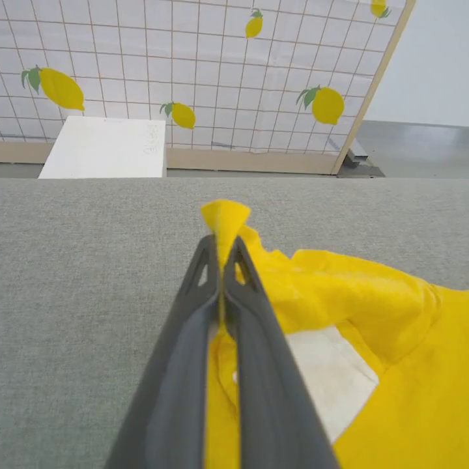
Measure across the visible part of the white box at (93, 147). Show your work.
Actual size ≈ 22.3 cm
Edges: (52, 147), (163, 147)
Size in pixels = 163 - 52 = 111 px
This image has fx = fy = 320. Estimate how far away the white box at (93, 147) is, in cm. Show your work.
Depth = focal length · actual size / size in pixels = 320 · 22.3 / 111 = 64.3 cm
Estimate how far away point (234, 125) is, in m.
0.749
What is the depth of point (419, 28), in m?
0.776
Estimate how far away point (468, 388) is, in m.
0.160
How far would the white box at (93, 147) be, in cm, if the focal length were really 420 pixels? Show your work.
Depth = focal length · actual size / size in pixels = 420 · 22.3 / 111 = 84.4 cm
